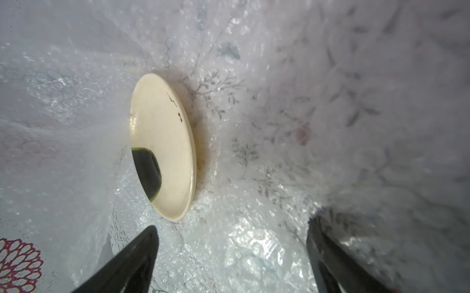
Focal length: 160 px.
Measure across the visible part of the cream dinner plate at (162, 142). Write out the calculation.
Real span ~ 15.5 cm
Edge pixels: (150, 73), (176, 220)
Span in pixels = sqrt((176 - 150)**2 + (220 - 73)**2) = 149 px
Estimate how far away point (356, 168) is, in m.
0.080
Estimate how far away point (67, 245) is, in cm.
57.7
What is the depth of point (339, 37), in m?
0.077
